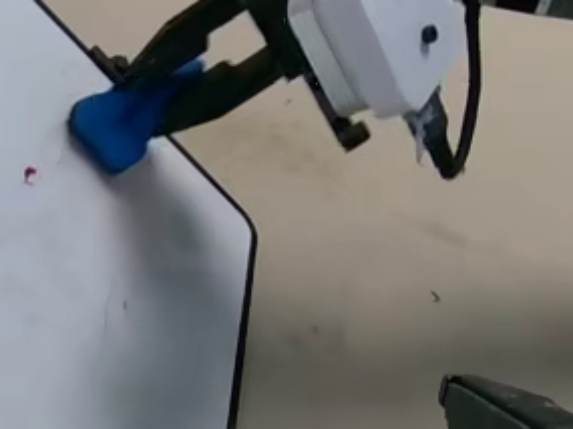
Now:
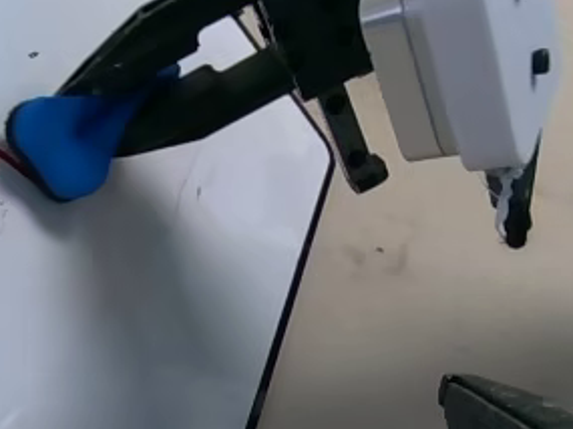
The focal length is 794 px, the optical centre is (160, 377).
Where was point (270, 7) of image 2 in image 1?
moved
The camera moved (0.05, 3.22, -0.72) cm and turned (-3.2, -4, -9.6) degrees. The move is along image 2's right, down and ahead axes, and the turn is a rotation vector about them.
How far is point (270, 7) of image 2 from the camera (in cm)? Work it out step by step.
In image 1: it moved, so can't triangulate
Depth by eye ~ 23.0 cm
